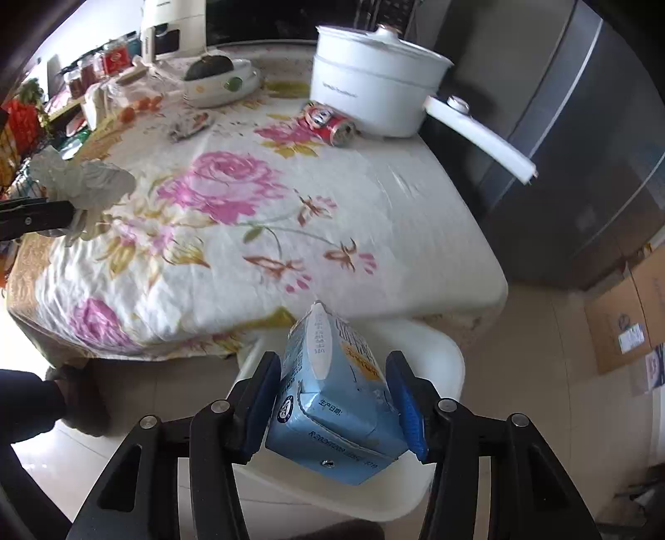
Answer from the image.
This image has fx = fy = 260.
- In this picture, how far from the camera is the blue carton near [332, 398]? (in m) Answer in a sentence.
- The depth of the blue carton near [332, 398] is 0.076 m.
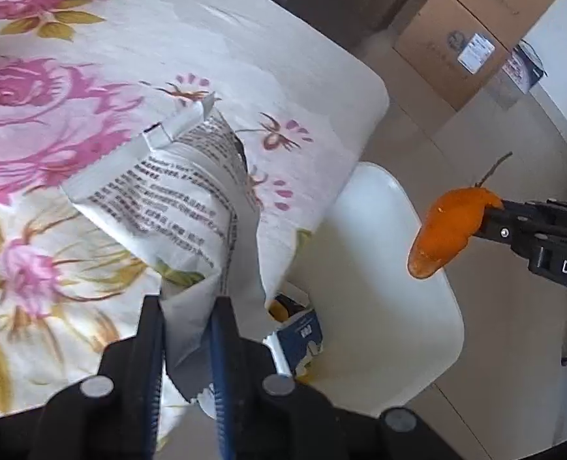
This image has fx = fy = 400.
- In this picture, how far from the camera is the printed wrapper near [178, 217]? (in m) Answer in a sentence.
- The depth of the printed wrapper near [178, 217] is 0.119 m.
